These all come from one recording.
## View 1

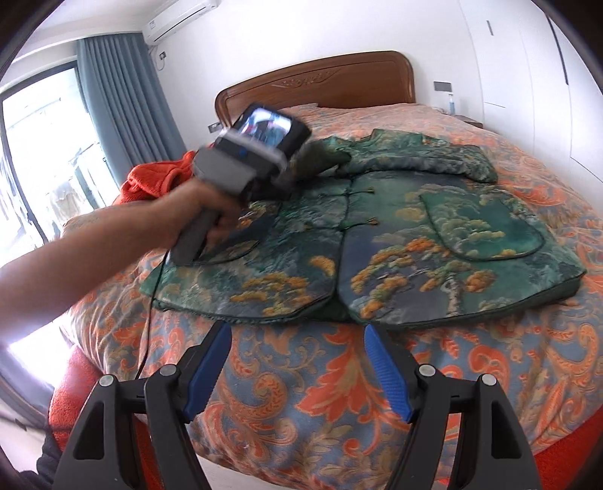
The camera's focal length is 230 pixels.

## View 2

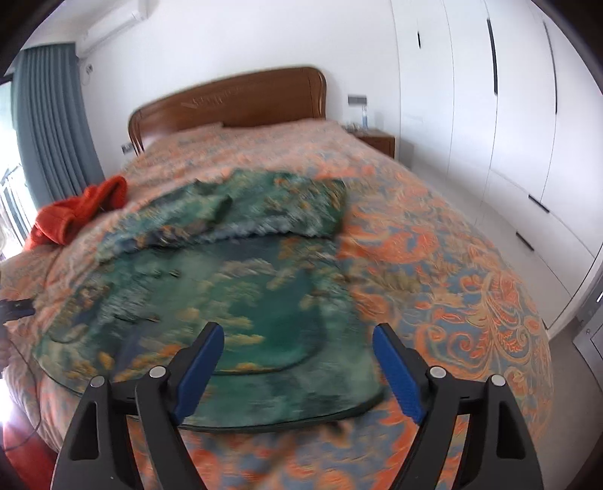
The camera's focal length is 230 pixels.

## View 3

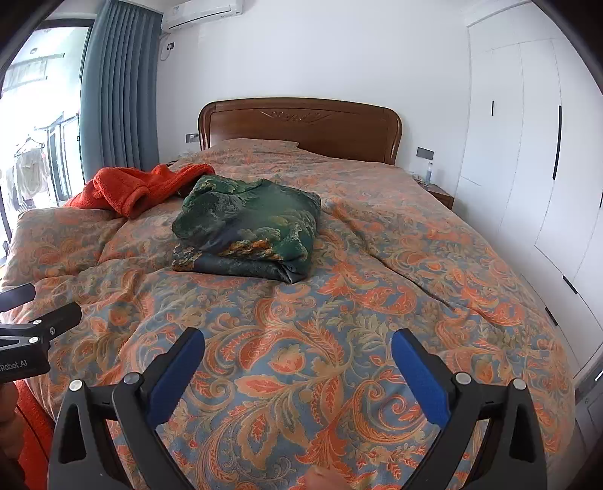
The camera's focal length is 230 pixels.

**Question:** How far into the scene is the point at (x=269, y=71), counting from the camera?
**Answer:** Approximately 152.9 centimetres

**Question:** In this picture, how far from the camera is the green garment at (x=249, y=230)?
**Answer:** Approximately 39.9 centimetres

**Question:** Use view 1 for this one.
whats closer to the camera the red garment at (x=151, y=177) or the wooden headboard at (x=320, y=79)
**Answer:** The red garment

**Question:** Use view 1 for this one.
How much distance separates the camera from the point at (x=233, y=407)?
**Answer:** Approximately 16.3 centimetres

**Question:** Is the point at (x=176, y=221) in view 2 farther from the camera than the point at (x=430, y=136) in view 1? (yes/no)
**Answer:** No

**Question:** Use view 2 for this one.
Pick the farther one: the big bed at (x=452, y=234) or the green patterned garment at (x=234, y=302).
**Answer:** The big bed

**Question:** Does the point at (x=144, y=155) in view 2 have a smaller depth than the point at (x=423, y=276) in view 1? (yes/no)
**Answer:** No

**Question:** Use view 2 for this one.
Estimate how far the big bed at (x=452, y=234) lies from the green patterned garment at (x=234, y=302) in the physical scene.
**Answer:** Approximately 36.1 centimetres

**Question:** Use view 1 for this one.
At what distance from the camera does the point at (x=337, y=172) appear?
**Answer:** Approximately 40.6 centimetres

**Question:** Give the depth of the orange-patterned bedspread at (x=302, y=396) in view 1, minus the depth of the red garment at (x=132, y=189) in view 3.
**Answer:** -43.0 centimetres

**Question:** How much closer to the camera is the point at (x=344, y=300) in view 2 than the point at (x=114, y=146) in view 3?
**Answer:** 116.0 centimetres

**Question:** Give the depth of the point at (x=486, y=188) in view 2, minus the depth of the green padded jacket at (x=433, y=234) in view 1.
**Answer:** 77.1 centimetres

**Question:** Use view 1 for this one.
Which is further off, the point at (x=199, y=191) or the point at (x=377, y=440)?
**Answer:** The point at (x=199, y=191)

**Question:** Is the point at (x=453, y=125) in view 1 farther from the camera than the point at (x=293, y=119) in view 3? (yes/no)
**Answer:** No

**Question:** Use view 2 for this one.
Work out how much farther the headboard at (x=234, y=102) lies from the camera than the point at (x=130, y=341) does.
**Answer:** Approximately 128.9 centimetres

